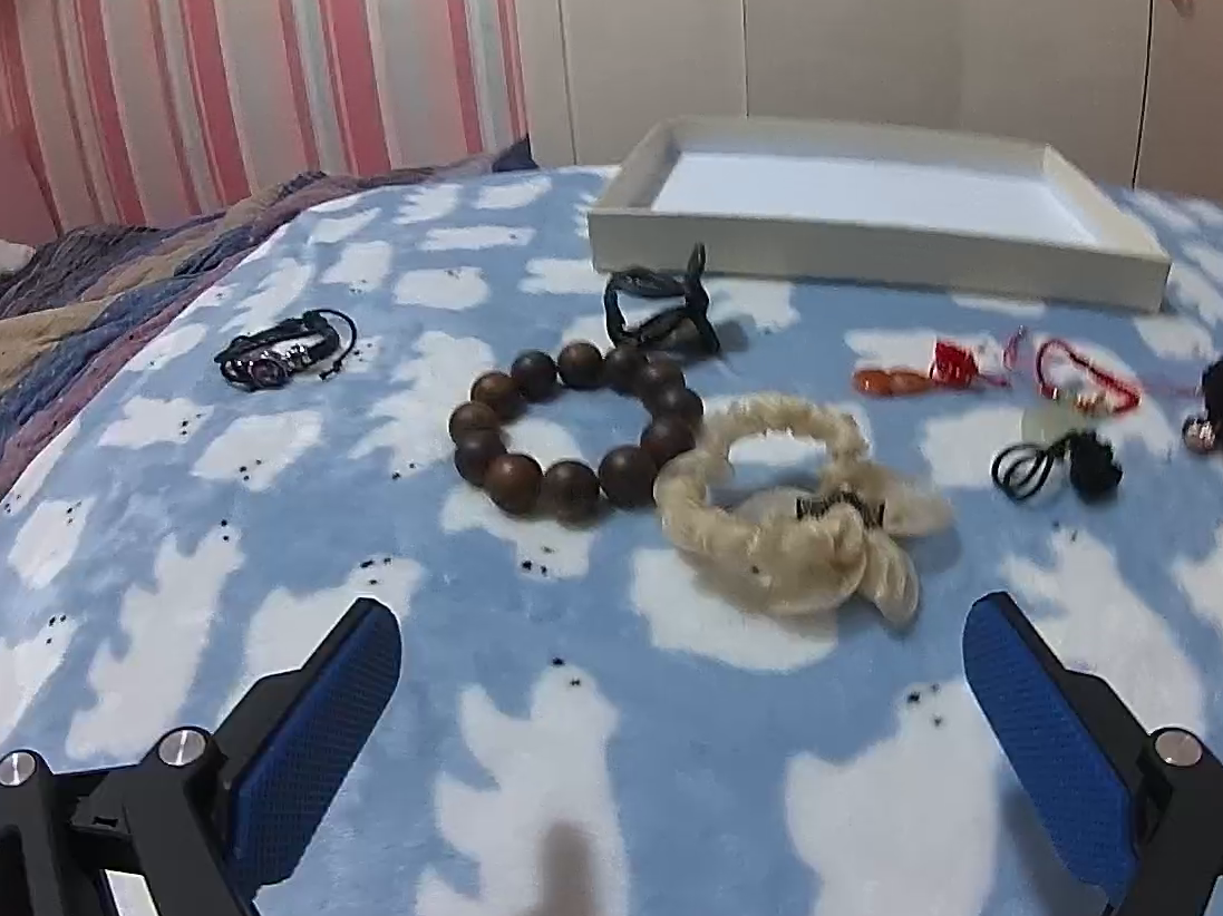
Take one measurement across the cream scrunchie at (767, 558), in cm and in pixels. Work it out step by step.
Physical size: about 6.3 cm
Opposite edges: (740, 601), (868, 447)
Size in the image = sqrt((868 - 740)^2 + (601 - 447)^2) = 200 px
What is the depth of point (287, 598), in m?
0.19
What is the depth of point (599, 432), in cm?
26.2
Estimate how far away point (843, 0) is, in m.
1.03
